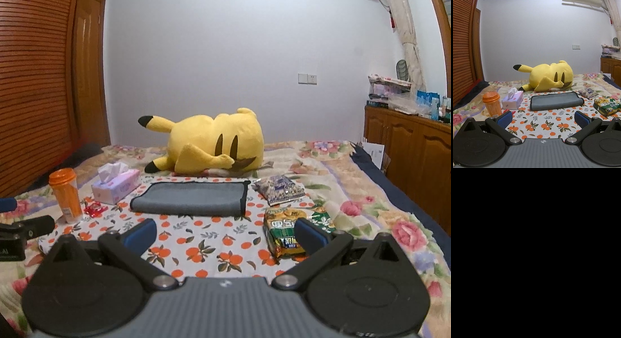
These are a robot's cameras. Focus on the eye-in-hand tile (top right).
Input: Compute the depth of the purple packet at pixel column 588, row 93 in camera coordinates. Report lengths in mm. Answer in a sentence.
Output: The purple packet at pixel column 588, row 93 has a depth from the camera of 569 mm.
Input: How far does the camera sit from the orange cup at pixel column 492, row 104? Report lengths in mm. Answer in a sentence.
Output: In this image, the depth of the orange cup at pixel column 492, row 104 is roughly 362 mm.
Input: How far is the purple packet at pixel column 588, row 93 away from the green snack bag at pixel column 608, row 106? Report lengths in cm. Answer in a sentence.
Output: The Euclidean distance from the purple packet at pixel column 588, row 93 to the green snack bag at pixel column 608, row 106 measures 21.3 cm.
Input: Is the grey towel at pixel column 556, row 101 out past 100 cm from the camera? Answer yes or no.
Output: no
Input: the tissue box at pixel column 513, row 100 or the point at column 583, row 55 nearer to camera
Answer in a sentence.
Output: Of the two, the tissue box at pixel column 513, row 100 and the point at column 583, row 55, the one nearest the camera is the tissue box at pixel column 513, row 100.
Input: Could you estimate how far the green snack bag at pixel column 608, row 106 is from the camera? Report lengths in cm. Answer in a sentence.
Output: The distance from the camera to the green snack bag at pixel column 608, row 106 is 36.2 cm.
